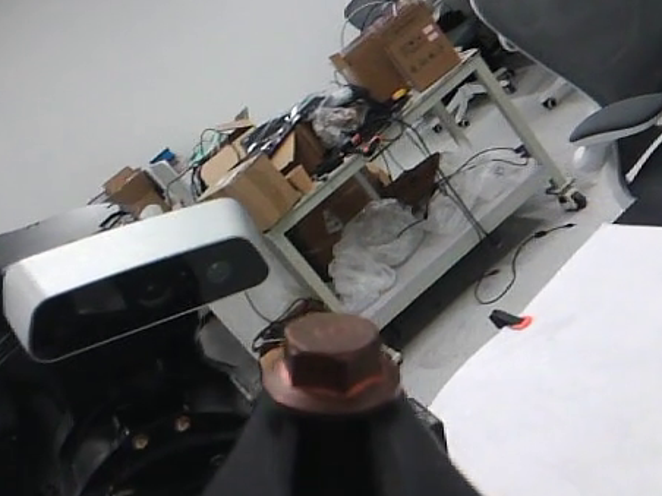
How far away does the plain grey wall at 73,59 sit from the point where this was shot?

2.296 m

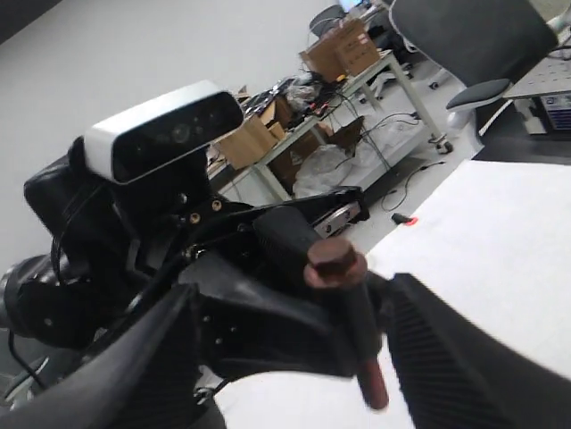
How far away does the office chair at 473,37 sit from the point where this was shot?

1.099 m

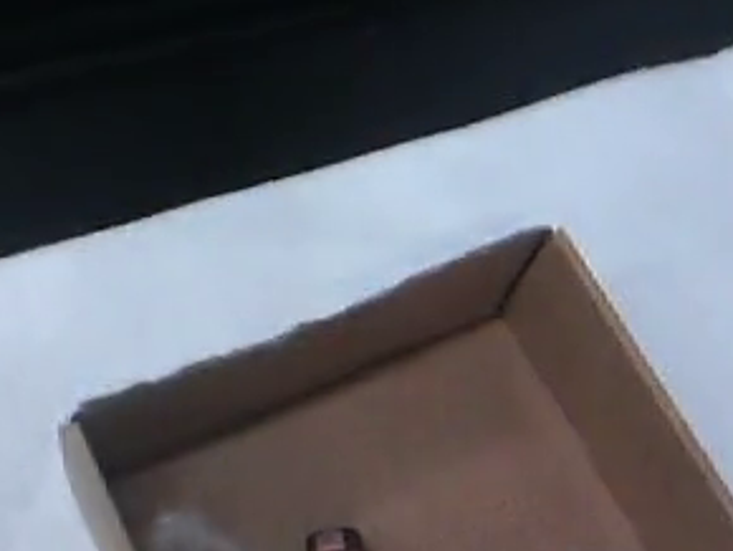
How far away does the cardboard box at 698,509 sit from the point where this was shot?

0.344 m

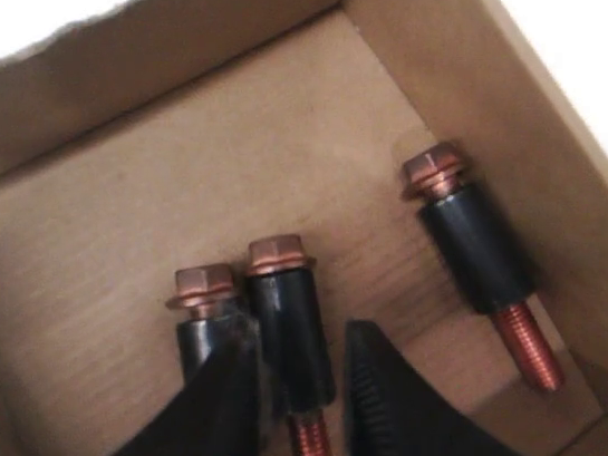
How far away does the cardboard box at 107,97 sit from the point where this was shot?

0.148 m

